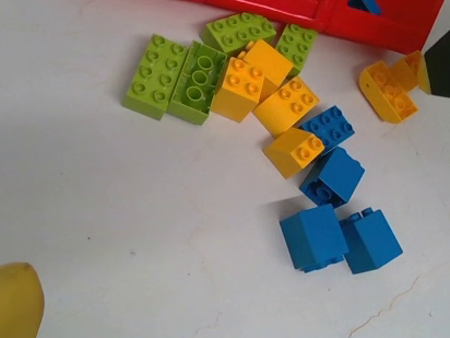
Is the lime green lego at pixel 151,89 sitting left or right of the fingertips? Left.
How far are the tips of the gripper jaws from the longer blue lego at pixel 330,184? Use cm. 25 centimeters.
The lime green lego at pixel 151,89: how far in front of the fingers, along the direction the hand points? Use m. 0.23 meters.
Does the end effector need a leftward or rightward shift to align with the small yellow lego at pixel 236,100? Left.
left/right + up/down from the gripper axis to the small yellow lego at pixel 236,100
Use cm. 1 centimeter left, 6 centimeters down.
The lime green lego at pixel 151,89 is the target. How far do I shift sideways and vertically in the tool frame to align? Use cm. Shift 7 centimeters left and 4 centimeters down.
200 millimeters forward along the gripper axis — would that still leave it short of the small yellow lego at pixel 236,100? Yes.
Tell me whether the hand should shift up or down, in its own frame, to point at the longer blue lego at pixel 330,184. The gripper should go down.
